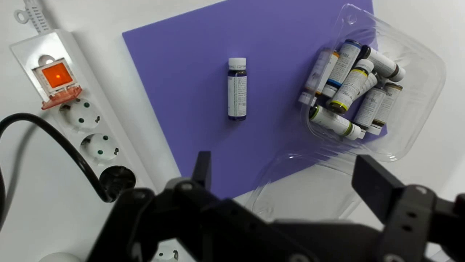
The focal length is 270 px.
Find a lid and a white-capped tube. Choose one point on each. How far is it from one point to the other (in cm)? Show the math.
Lid: at (238, 62), depth ≈ 32.7 cm
White-capped tube: at (322, 116), depth ≈ 36.7 cm
Gap in the image plane ≈ 13.3 cm
Depth gap = 36.7 - 32.7 = 4.0 cm
Total distance = √(gap in the image plane² + depth gap²) = √(13.3² + 4.0²) = 13.9 cm
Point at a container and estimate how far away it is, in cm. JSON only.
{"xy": [310, 195], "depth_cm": 43.3}
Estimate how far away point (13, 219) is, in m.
0.332
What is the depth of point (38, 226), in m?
0.342
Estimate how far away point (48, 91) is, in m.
0.274
